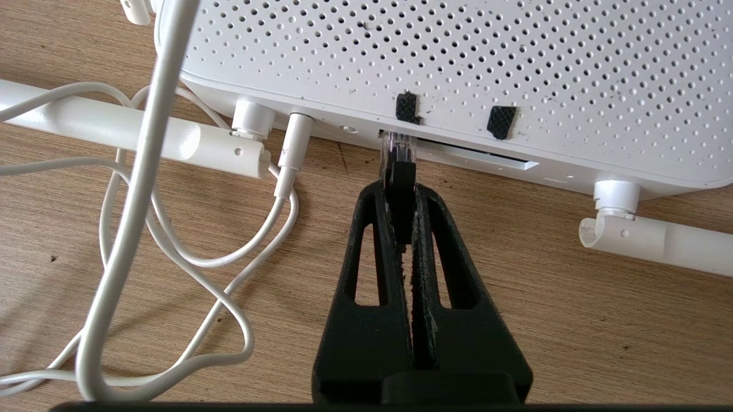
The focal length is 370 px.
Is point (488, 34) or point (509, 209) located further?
point (509, 209)

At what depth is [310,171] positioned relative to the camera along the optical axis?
148 mm

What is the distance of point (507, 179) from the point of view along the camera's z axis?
0.490ft

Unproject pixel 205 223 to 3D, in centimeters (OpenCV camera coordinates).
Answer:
(-6.2, 0.4, 14.6)

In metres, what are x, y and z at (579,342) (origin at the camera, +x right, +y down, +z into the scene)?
(0.083, 0.050, 0.144)

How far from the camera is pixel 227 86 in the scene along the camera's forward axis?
0.384 feet

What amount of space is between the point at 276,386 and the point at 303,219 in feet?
0.209

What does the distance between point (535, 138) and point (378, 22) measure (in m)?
0.061

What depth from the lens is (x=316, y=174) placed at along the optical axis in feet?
0.485

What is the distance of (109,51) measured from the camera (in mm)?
152

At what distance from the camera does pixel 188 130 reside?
12.4 centimetres

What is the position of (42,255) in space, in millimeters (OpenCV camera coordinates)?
(-124, 16, 143)

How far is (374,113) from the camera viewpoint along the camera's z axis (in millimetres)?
116

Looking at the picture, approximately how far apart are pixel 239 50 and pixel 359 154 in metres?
0.057

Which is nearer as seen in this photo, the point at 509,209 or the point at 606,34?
the point at 606,34

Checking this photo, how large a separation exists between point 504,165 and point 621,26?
55mm

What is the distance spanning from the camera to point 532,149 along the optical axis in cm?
11.6

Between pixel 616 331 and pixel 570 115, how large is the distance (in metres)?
0.088

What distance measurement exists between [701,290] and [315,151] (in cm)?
16.3

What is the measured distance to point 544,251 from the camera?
0.147m
